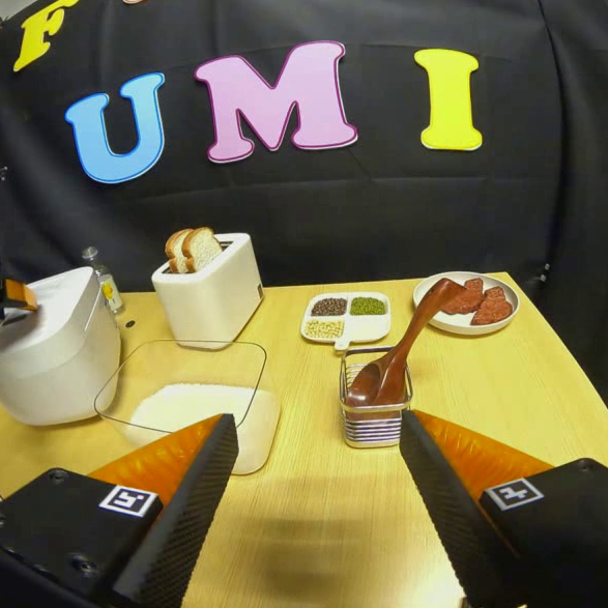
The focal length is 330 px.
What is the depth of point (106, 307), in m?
0.519
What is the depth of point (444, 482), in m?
0.079
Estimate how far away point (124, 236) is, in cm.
80.7
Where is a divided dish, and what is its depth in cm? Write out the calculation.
Location: (345, 316)
Endpoints: (301, 323), (391, 318)
Size in the image = √((391 − 301)² + (323 − 318)²) = 90 px
Actual size ≈ 16.3 cm
Depth = focal length × actual size ÷ size in the image = 330 × 16.3 ÷ 90 = 59.8 cm
